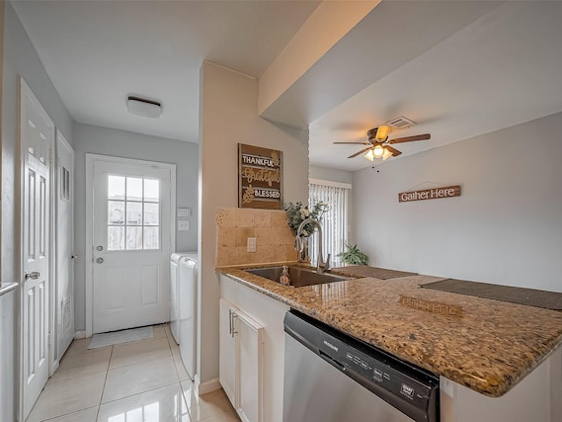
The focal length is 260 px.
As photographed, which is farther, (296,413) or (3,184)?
(3,184)

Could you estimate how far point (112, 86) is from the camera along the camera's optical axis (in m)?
2.30

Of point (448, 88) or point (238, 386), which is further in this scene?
point (448, 88)

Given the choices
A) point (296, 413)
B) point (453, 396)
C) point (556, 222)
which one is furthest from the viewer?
point (556, 222)

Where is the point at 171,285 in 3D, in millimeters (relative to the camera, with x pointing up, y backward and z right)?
(-876, -3131, -1294)

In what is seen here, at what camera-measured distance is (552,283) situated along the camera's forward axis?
2703 millimetres

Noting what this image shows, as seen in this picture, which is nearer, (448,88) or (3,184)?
(3,184)

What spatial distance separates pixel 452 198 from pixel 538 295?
9.67ft

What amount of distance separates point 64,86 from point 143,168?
1173mm

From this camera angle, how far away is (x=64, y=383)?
209 cm

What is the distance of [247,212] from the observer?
208 cm

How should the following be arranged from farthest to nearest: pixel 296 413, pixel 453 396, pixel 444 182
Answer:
pixel 444 182 > pixel 296 413 > pixel 453 396

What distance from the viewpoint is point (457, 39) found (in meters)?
1.65

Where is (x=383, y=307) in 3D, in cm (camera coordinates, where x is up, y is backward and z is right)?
(-34, -91, 36)

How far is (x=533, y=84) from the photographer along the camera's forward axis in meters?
2.19

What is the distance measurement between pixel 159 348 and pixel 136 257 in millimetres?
1127

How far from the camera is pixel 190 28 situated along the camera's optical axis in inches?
64.0

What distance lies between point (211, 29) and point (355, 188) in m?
4.28

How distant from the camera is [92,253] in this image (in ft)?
9.96

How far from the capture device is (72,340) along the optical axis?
2861 mm

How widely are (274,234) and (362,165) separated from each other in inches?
134

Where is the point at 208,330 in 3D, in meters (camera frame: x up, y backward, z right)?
(-0.87, -1.91, -0.52)

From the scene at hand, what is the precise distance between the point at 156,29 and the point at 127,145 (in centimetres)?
201
